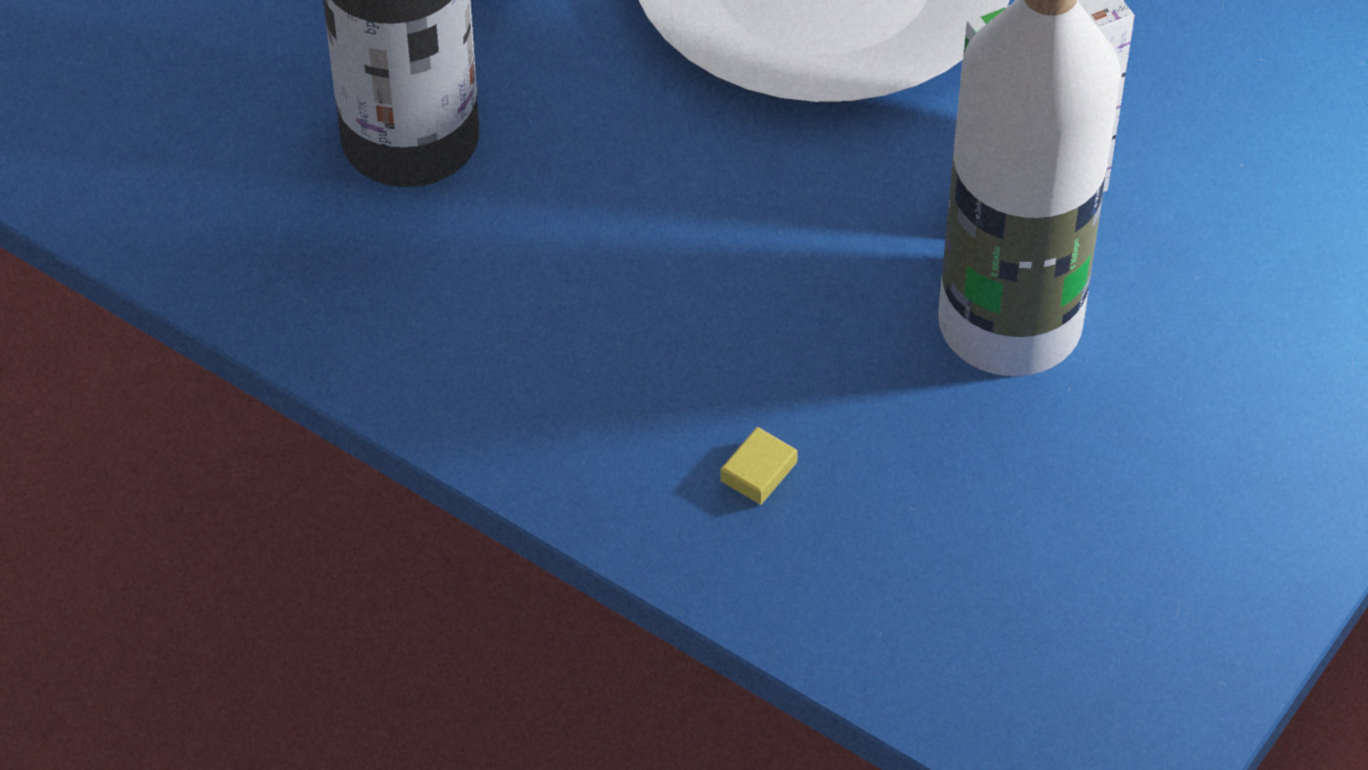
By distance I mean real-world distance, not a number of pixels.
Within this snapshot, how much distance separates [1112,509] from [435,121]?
47.6cm

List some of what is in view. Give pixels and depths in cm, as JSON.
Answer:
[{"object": "block", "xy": [758, 465], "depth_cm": 212.7}]

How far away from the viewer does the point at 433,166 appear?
2.255 meters

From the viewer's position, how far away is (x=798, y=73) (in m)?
2.303

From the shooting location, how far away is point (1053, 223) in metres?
2.063

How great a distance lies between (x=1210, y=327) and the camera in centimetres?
220.3

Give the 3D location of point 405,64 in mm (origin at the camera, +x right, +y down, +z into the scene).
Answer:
(-167, -192, 2170)

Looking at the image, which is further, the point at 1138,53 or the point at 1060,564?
the point at 1138,53

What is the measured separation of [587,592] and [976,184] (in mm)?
331

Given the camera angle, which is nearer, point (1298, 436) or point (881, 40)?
point (1298, 436)

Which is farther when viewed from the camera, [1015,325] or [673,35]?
[673,35]

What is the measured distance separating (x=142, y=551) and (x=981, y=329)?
47.84 inches

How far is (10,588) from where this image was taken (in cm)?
314.4

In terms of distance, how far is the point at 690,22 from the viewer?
232.6cm

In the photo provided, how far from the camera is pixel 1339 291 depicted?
7.280 feet

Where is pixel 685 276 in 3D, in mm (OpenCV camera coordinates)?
(1, -67, 2226)

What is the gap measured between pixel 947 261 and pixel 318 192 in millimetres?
404

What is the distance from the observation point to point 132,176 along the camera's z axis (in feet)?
7.452
